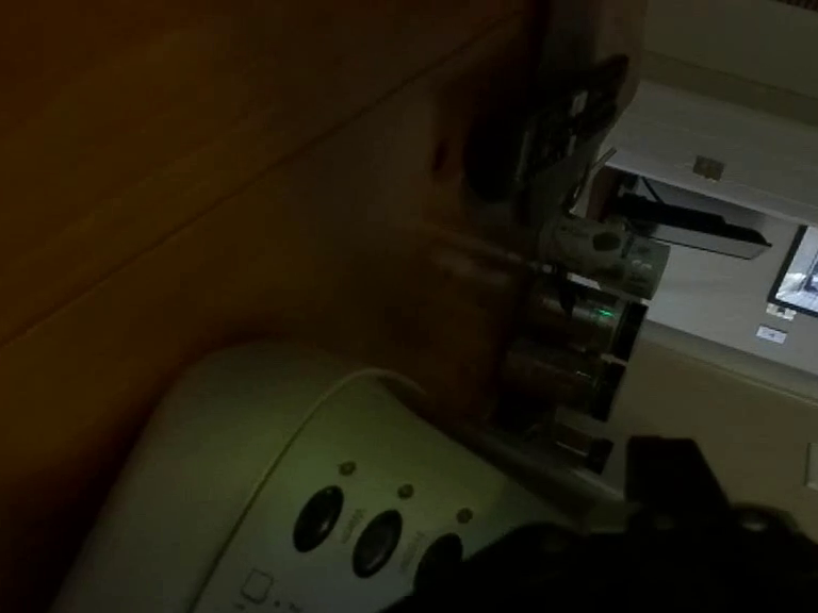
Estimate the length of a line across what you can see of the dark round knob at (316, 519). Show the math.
Physical span ≈ 1.7 cm
Edges: (300, 550), (335, 485)
Span in the image = √((335 - 300)² + (550 - 485)²) = 74 px
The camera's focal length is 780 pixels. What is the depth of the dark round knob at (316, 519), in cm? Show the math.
Depth = focal length · physical span / span in the image = 780 · 1.7 / 74 = 17.9 cm
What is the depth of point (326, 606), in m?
0.177
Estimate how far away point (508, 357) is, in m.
0.592
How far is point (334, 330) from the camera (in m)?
0.300
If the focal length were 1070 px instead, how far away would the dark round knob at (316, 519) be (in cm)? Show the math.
Depth = focal length · physical span / span in the image = 1070 · 1.7 / 74 = 24.6 cm
